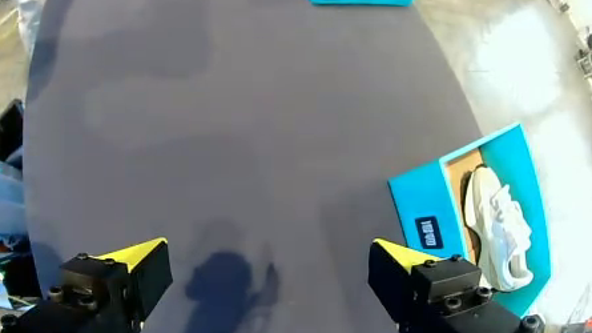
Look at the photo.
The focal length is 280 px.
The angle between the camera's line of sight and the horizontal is 71°.
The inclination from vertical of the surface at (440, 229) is 1°.
